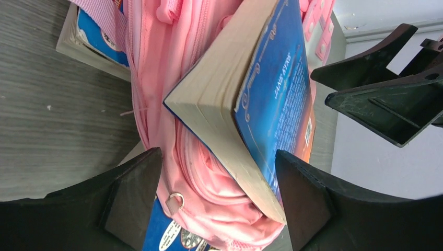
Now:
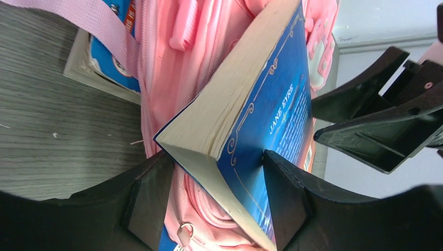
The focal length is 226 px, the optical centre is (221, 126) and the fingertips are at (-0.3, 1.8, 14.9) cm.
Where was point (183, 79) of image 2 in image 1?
[170, 52]
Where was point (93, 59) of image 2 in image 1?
[80, 30]
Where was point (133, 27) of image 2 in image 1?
[121, 3]
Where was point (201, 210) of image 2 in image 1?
[193, 183]
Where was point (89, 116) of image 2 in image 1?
[82, 92]
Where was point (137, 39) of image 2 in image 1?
[125, 14]
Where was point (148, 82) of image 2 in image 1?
[135, 56]
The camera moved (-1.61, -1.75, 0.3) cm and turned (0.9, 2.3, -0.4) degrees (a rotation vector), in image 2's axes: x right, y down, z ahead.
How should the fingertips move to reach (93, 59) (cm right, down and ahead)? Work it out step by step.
Match in image 1: (80, 30)
Lens distortion: small
With the camera's turn undone = (80, 30) rotated by (-0.9, -2.3, 0.4) degrees = (69, 31)
Parallax in y = 31 - 59 = -28 px
Pixels from centre = 31 - 126 = -95 px
Depth = (focal length * move down - pixels from centre * move ahead) / parallax = (226 * (-1.75) - (-95) * 0.3) / (-28) = (-395.5 - (-28.5)) / (-28) = -367 / (-28) = 13.1 cm
Right of the camera = (x - centre x) * depth / focal length = (93 - 221) * 13.1 / 226 = -7.4 cm
Down from the camera = (y - centre y) * depth / focal length = (59 - 126) * 13.1 / 226 = -3.9 cm
Offset = (right, down, depth) - fingertips = (-7.4, -3.9, 13.1) - (-0.3, 1.8, 14.9) = (-7.1, -5.7, -1.8) cm
Between the fingers? no
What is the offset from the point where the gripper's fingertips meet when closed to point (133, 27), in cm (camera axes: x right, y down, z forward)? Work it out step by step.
Match in image 1: (121, 3)
Lens distortion: small
With the camera's turn undone = (121, 3) rotated by (-0.9, -2.3, 0.4) degrees = (112, 5)
Parallax in y = 5 - 27 = -22 px
Pixels from centre = 5 - 126 = -121 px
Depth = (focal length * move down - pixels from centre * move ahead) / parallax = (226 * (-1.75) - (-121) * 0.3) / (-22) = (-395.5 - (-36.3)) / (-22) = -359.2 / (-22) = 16.3 cm
Right of the camera = (x - centre x) * depth / focal length = (133 - 221) * 16.3 / 226 = -6.3 cm
Down from the camera = (y - centre y) * depth / focal length = (27 - 126) * 16.3 / 226 = -7.1 cm
Offset = (right, down, depth) - fingertips = (-6.3, -7.1, 16.3) - (-0.3, 1.8, 14.9) = (-6.0, -8.9, 1.4) cm
Between the fingers? no
